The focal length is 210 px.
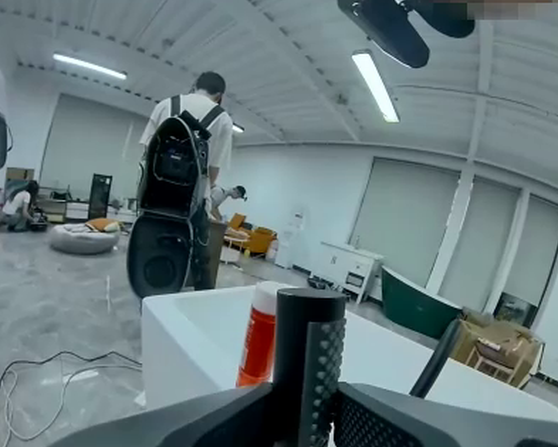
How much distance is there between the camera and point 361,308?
294.3cm

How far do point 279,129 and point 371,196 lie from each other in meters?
2.566

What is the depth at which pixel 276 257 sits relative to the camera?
4504 mm

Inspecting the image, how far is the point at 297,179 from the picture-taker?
4757mm

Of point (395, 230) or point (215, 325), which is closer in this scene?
point (215, 325)

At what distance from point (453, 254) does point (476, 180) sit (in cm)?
126.7

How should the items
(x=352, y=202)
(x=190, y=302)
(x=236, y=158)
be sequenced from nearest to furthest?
(x=190, y=302)
(x=352, y=202)
(x=236, y=158)

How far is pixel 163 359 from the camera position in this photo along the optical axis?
453 millimetres

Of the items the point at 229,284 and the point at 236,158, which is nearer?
the point at 229,284

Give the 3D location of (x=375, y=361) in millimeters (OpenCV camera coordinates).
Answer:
(407, 566, 713)

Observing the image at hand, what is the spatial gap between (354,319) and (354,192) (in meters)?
3.394

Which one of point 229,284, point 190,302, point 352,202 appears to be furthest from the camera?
point 352,202

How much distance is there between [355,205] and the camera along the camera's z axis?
384.6 cm

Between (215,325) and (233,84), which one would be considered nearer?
(215,325)

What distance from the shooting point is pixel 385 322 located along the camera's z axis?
2570 millimetres

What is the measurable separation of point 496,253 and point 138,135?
7366 mm

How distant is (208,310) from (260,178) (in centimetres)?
499.2

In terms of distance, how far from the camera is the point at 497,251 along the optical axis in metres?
2.294

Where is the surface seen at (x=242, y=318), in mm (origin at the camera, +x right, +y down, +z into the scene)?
(-156, 379, 801)

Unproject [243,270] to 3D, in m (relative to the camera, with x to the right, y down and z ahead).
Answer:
(-0.582, 0.742, 3.375)

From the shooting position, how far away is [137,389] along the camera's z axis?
0.708 meters

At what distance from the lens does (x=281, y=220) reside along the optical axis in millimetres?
4848

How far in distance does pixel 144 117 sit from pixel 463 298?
7365mm
